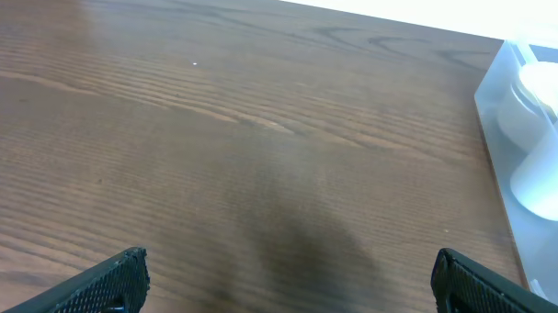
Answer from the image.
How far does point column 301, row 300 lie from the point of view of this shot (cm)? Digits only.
20.7
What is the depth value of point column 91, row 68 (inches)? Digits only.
14.5
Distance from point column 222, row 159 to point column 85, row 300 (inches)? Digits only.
8.6
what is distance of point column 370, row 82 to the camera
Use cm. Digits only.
39.8
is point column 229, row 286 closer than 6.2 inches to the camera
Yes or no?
No
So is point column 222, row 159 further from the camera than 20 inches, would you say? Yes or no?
No
